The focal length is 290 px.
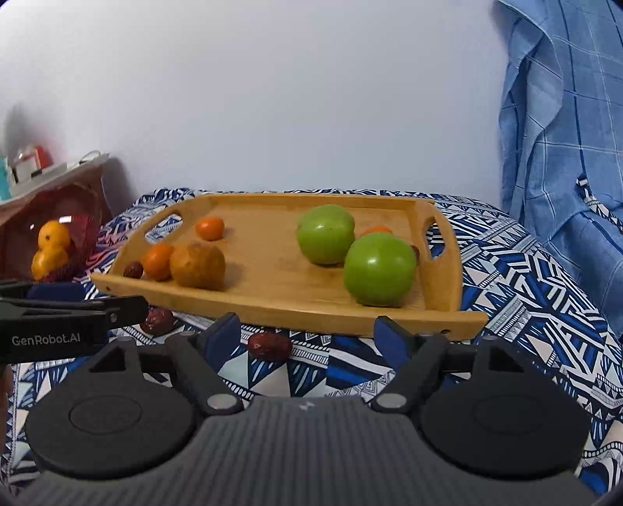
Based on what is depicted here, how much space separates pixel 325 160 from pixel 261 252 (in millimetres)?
336

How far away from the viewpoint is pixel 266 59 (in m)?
0.488

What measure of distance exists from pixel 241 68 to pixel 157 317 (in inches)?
20.13

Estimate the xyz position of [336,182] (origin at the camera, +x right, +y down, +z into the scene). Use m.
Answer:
(0.061, -0.138, 0.603)

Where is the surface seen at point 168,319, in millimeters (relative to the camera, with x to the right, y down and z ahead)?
(-116, 60, 218)

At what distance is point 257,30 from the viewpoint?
1.497 feet

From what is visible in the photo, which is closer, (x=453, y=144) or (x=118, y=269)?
(x=118, y=269)

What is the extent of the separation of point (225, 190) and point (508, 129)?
25.19 inches

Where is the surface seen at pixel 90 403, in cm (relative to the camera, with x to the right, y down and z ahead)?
(-4.9, 3.5, 4.5)

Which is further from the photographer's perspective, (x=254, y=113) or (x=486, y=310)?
(x=254, y=113)

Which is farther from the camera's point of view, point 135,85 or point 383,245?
point 135,85

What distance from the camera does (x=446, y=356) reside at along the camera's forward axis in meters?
0.080

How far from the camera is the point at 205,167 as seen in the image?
619 millimetres

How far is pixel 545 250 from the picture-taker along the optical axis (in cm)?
33.4

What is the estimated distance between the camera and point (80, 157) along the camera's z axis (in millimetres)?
628

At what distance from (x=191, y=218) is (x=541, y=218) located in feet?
1.989

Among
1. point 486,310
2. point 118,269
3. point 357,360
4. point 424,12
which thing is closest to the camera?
point 357,360

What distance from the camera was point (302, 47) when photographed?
0.469 meters

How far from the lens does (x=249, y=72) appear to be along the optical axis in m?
0.505

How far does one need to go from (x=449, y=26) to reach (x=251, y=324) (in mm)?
623

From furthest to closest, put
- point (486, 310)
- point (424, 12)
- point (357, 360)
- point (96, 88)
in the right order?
point (96, 88), point (424, 12), point (486, 310), point (357, 360)

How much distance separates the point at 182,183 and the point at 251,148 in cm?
19.8

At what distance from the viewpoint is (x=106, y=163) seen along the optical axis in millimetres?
633
